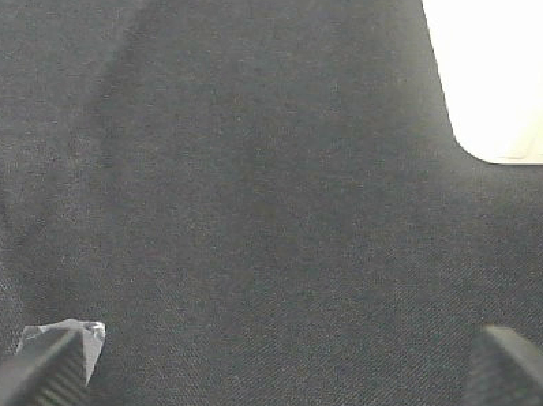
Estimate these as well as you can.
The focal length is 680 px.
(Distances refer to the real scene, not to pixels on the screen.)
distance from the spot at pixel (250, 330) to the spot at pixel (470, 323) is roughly twelve centimetres
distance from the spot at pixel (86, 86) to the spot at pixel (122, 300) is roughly seventeen centimetres
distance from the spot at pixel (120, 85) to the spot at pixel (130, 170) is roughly eight centimetres
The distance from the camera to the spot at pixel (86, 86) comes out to forty-six centimetres.
